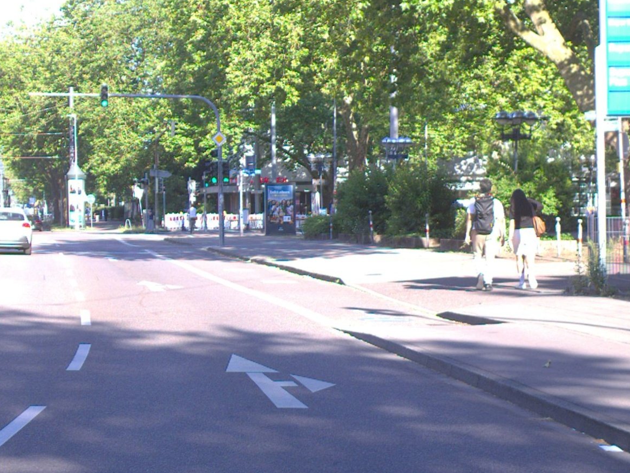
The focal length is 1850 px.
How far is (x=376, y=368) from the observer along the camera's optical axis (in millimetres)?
16356

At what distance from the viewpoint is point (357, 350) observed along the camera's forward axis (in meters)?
18.3

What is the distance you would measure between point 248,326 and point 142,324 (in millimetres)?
1263

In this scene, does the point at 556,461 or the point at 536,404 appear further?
the point at 536,404

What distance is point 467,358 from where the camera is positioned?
54.4 ft

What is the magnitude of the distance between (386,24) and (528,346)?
33461mm

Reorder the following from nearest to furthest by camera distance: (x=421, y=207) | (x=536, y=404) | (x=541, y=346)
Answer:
1. (x=536, y=404)
2. (x=541, y=346)
3. (x=421, y=207)

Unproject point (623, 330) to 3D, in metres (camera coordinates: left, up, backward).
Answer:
(-3.10, -0.93, -18.67)

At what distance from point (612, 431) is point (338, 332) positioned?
8437mm

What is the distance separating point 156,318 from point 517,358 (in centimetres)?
716

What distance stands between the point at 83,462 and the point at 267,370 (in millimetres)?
5605

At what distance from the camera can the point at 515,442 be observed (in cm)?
1167

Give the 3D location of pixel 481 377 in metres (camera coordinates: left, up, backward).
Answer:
(-1.42, -1.19, -15.85)

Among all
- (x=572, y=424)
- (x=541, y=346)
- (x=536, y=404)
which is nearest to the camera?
(x=572, y=424)

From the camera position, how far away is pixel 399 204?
63.4 metres

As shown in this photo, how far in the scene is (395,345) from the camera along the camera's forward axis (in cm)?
1909

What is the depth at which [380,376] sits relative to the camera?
15.7 meters

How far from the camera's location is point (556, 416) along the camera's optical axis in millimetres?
13177

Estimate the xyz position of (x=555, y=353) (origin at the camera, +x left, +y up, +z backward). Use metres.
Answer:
(-2.13, -1.03, -16.46)

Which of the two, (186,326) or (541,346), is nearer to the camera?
(541,346)

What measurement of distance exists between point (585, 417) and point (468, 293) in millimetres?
15002

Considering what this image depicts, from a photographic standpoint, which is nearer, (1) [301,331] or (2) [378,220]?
(1) [301,331]

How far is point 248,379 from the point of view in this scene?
49.8ft
